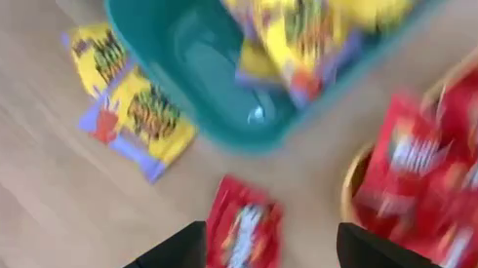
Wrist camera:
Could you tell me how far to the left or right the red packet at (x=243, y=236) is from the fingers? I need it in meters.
0.011 to the left
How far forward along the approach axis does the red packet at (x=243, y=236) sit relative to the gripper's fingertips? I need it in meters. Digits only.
0.119
